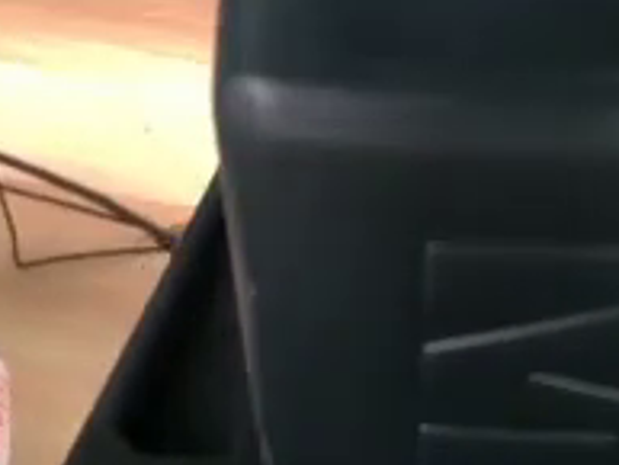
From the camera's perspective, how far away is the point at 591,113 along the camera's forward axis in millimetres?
46

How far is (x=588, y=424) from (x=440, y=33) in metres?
0.026

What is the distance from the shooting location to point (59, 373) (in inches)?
17.95

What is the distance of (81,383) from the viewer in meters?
0.450

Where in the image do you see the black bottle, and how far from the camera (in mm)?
[594,213], 49 mm

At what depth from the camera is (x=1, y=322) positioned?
49.6 cm

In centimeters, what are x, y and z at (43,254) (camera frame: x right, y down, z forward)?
(-13.4, 1.1, 54.7)

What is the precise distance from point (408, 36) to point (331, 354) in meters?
0.019

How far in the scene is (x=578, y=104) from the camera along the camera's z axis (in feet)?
0.153

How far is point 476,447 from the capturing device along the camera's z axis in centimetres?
6.2

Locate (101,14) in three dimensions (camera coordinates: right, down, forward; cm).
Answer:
(-11.2, -11.9, 57.6)

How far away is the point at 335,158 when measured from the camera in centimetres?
4.8

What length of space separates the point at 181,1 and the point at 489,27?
0.527 m

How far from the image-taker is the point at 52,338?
0.482 meters
